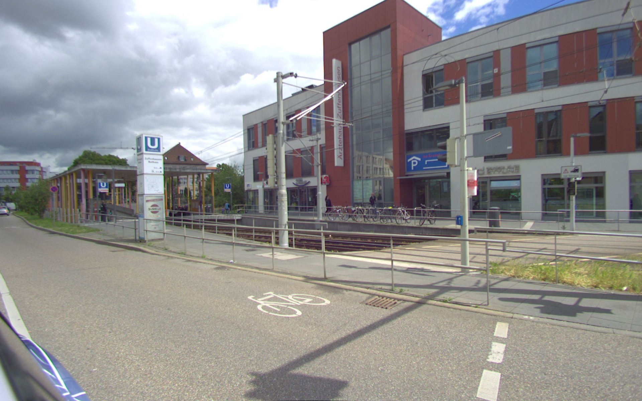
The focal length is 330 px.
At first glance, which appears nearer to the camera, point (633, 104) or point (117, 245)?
point (117, 245)

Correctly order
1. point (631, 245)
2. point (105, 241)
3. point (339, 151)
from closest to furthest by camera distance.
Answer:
point (631, 245)
point (105, 241)
point (339, 151)

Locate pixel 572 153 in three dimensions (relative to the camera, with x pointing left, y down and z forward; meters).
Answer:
(-14.80, -2.57, 19.24)

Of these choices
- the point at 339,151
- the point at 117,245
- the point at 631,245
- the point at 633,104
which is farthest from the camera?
the point at 339,151

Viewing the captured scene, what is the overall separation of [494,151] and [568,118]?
17.3 meters

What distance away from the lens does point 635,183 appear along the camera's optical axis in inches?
713

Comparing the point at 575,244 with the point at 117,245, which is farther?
the point at 117,245

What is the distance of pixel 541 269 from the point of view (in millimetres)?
6718

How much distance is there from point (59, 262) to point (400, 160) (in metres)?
21.4

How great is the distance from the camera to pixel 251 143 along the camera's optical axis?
42.1 meters

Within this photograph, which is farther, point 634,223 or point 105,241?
point 634,223

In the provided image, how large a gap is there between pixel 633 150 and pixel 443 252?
1582 cm

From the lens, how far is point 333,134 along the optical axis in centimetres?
2977

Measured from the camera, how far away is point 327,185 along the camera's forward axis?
29.9 metres

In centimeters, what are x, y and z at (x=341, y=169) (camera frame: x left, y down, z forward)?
(-221, -250, 2920)

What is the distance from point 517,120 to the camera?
20.7m

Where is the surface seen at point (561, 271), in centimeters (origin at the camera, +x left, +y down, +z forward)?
(-462, 132, 628)

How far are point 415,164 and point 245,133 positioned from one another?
24.9 m

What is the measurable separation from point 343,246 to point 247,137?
31.9 meters

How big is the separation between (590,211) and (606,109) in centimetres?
729

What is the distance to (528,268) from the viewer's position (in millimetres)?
7060

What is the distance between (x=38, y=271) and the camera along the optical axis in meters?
7.97

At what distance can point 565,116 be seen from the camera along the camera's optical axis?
19396 millimetres
